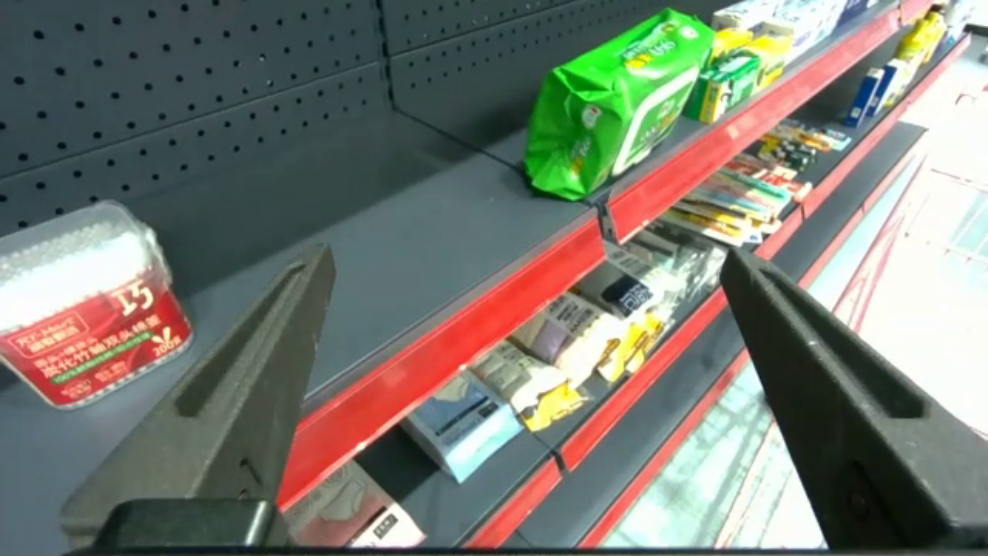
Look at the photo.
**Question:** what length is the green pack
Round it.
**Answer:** 21 centimetres

